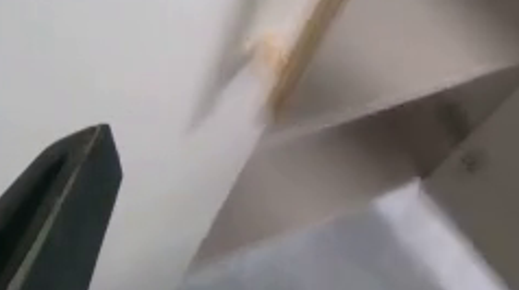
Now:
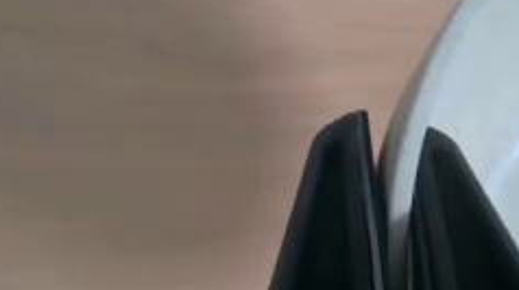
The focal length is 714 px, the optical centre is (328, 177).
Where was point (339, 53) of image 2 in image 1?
out of view
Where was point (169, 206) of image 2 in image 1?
out of view
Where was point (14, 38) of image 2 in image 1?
out of view
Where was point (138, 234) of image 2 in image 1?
out of view
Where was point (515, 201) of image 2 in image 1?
out of view
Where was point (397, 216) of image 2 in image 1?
moved
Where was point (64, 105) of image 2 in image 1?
out of view
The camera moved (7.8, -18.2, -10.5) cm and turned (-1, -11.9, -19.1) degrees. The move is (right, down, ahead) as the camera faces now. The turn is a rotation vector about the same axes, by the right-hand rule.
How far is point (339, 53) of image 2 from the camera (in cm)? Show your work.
Same point in image 1: out of view, so can't triangulate
Depth ≈ 29.9 cm
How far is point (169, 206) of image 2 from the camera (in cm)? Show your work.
Same point in image 1: out of view, so can't triangulate
Depth ≈ 24.3 cm
